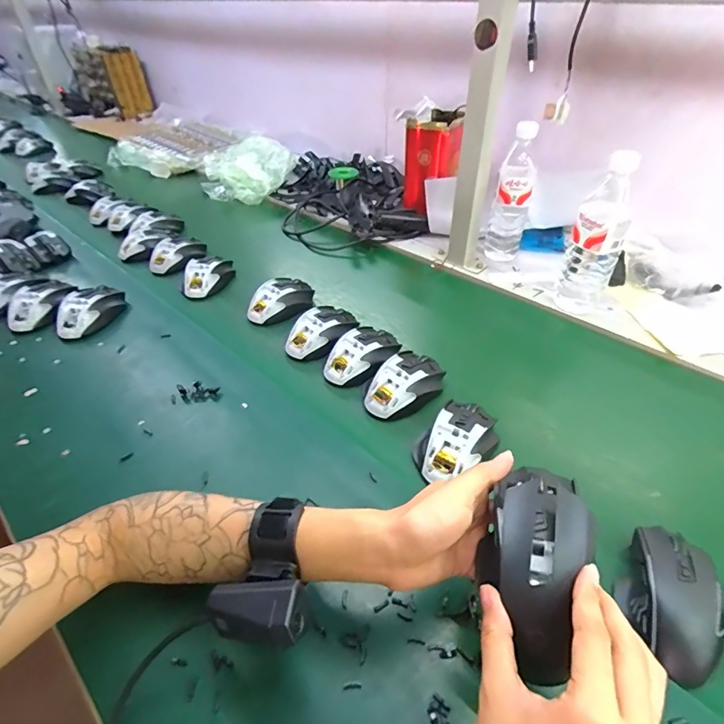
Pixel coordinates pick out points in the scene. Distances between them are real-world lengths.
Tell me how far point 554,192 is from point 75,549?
89.6 centimetres

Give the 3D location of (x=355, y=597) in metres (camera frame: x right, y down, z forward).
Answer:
(-0.005, 0.198, 0.368)

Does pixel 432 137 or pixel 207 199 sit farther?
pixel 207 199

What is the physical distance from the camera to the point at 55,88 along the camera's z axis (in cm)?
185.4

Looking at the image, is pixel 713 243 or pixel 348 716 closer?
pixel 348 716

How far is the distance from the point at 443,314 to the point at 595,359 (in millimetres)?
279

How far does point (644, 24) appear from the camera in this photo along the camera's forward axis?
25.69 inches

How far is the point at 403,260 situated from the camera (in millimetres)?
843

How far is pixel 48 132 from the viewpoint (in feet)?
5.569

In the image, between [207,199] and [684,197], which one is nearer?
[684,197]

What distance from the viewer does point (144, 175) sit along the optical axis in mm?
1242

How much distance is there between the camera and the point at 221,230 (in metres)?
1.056

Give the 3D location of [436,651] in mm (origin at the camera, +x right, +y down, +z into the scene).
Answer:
(58, 223, 337)

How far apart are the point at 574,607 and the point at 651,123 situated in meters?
0.795

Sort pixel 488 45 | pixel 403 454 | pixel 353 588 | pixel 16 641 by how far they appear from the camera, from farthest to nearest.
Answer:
pixel 488 45 > pixel 403 454 > pixel 353 588 > pixel 16 641

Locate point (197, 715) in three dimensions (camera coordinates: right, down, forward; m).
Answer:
(-0.116, 0.249, 0.308)

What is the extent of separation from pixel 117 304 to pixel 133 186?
2.437ft

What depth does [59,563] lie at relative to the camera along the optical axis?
29.7 centimetres

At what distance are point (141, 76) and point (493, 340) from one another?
170.5 cm

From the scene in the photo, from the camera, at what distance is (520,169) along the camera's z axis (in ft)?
2.308

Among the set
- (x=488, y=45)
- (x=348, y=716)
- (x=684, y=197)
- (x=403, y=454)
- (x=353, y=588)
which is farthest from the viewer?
(x=684, y=197)

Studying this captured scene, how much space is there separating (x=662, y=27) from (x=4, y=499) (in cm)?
105.5

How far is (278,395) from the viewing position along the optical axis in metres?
0.561
